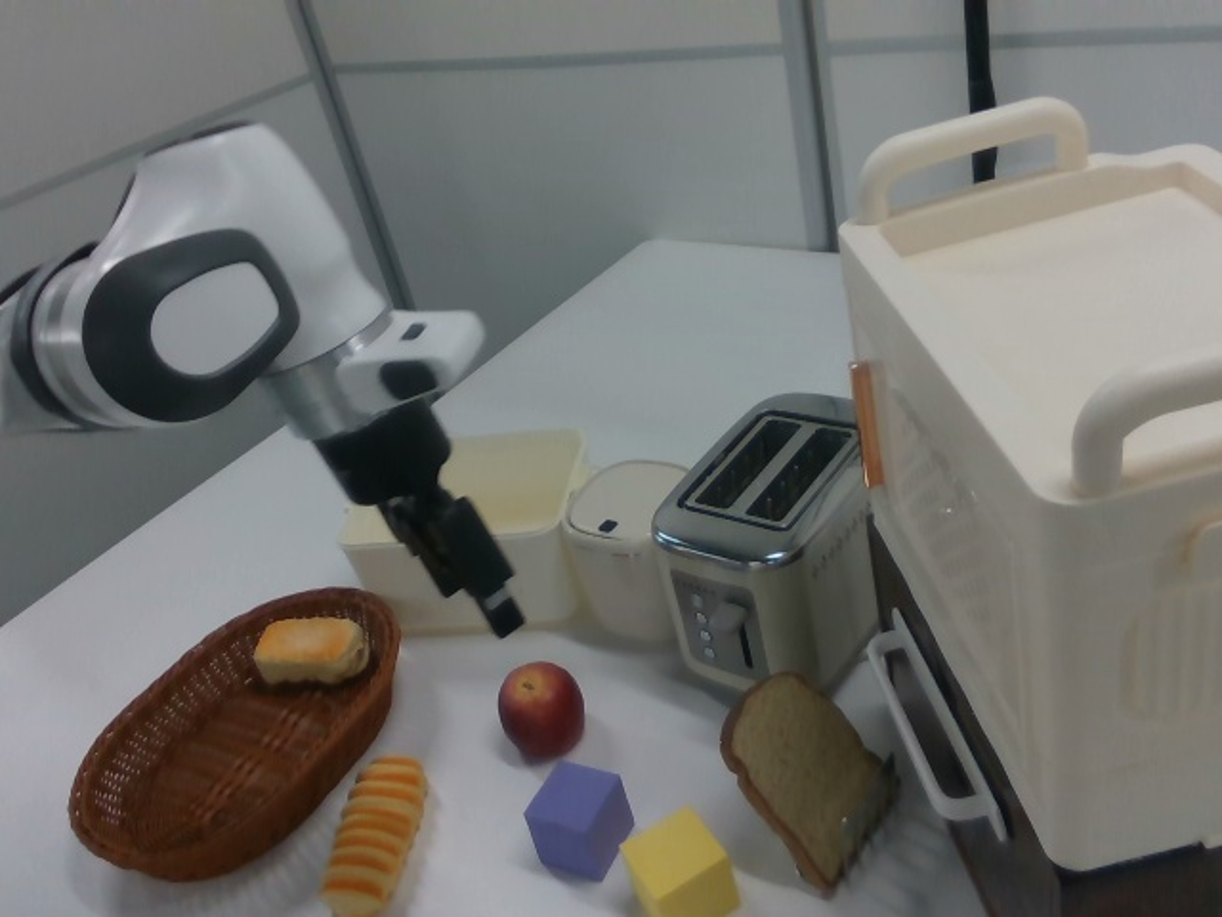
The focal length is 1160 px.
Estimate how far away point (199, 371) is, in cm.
58.2
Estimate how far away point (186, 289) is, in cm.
57.4
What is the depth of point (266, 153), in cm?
62.2
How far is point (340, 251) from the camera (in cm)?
65.5
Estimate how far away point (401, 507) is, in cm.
73.7
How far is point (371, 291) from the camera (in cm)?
67.8
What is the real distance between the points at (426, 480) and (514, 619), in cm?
10.6
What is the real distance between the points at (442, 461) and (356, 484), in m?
0.053
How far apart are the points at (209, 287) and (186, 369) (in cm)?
4.3
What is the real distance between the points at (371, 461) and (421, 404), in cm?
4.7
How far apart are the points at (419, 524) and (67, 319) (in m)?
0.237
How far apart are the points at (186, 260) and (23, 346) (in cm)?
11.0
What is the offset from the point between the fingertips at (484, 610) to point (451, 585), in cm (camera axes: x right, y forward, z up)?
-2.6, 3.3, 1.3
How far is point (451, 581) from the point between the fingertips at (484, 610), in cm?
4.5
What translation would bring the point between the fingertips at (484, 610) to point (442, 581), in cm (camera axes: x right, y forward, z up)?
-3.3, 2.9, 1.6
